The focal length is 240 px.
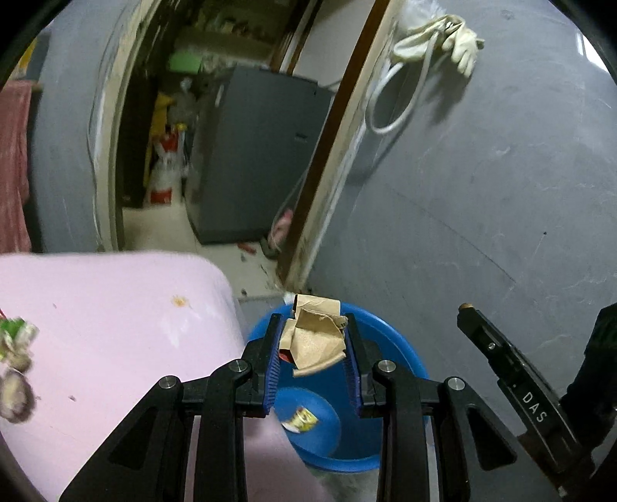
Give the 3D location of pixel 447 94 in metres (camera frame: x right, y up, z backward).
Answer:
(0.415, 0.498, -0.491)

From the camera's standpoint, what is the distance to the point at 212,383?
6.4 centimetres

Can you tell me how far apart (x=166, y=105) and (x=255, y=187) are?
0.829 m

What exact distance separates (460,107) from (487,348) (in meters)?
0.686

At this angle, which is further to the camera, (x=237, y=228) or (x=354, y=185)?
(x=237, y=228)

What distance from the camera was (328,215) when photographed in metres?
0.840

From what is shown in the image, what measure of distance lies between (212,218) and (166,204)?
55.0 centimetres

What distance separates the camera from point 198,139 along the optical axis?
1020 mm

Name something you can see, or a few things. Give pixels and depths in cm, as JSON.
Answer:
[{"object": "blue bucket", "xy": [397, 348], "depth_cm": 35.3}, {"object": "yellow wrapper", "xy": [303, 419], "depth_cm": 42.1}, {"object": "grey wall", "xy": [482, 193], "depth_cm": 47.1}]

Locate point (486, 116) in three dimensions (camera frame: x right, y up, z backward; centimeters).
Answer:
(47.4, 38.7, -41.3)

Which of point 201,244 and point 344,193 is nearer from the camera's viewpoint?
point 344,193

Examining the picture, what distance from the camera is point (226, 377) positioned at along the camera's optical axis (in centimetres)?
6.8

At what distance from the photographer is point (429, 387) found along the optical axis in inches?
2.61

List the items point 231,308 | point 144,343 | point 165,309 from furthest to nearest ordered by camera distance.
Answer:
point 231,308, point 165,309, point 144,343

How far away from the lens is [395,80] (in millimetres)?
580

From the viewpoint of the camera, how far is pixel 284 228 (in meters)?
1.159

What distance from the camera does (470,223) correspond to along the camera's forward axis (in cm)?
51.0

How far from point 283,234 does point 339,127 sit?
60.3 centimetres
